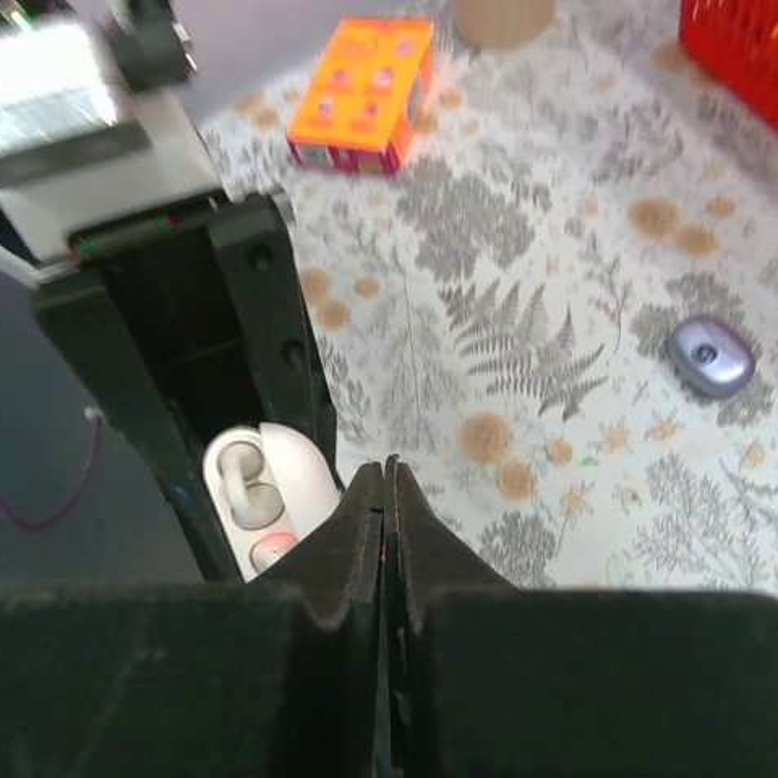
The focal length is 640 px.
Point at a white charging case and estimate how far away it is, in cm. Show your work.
Pixel: (295, 469)
Edge pixels: (217, 514), (328, 468)
Apparent size = √((328 - 217)² + (514 - 468)²) = 120 px
True size ≈ 3.8 cm
Depth = focal length × true size / apparent size = 640 × 3.8 / 120 = 20.3 cm
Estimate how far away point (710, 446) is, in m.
0.457
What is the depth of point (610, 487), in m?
0.462
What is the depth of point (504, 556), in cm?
46.0
